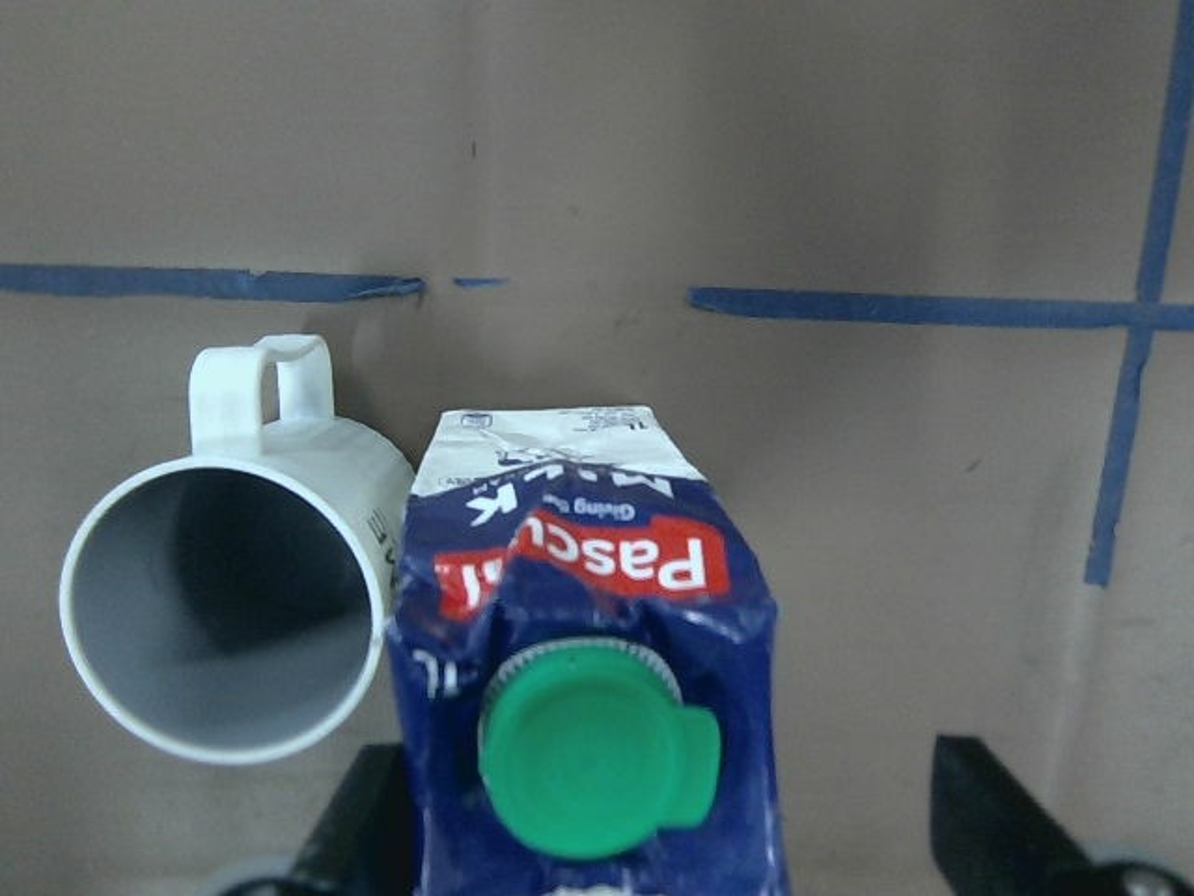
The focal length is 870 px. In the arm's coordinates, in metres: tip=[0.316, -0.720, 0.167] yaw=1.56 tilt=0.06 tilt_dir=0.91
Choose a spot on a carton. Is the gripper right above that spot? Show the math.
Carton: at (579, 615)
Going straight down, the gripper lands at: (665, 762)
Gap right in the image ≈ -0.016 m
Gap up in the image ≈ 0.037 m
Image right, in the arm's axes = (cos(yaw), sin(yaw)) = (cos(1.56), sin(1.56)) = (0.011, 1.000)
Image up, in the arm's axes = (-sin(yaw), cos(yaw)) = (-1.000, 0.011)
Move = gap right × image right + gap up × image up = -0.016 × (0.011, 1.000) + 0.037 × (-1.000, 0.011) = (-0.037, -0.016) m
New position = tip + move = (0.316, -0.720) + (-0.037, -0.016) = (0.279, -0.736) m
Length of the move = √((-0.037)² + (-0.016)²) = 0.040 m
Lined up (within 0.02 m)? 0.040 ≥ 0.02, so no
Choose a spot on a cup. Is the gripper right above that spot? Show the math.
Cup: at (224, 624)
Going straight down, the gripper lands at: (665, 762)
Gap right in the image ≈ -0.129 m
Gap up in the image ≈ -0.012 m (measured in the arm's xy plane; from this camera angle, the point appears above the landing spot)
Image right, in the arm's axes = (cos(yaw), sin(yaw)) = (cos(1.56), sin(1.56)) = (0.011, 1.000)
Image up, in the arm's axes = (-sin(yaw), cos(yaw)) = (-1.000, 0.011)
Move = gap right × image right + gap up × image up = -0.129 × (0.011, 1.000) + (-0.012) × (-1.000, 0.011) = (0.011, -0.129) m
New position = tip + move = (0.316, -0.720) + (0.011, -0.129) = (0.327, -0.849) m
Length of the move = √(0.011² + (-0.129)²) = 0.129 m
Lined up (within 0.02 m)? 0.129 ≥ 0.02, so no
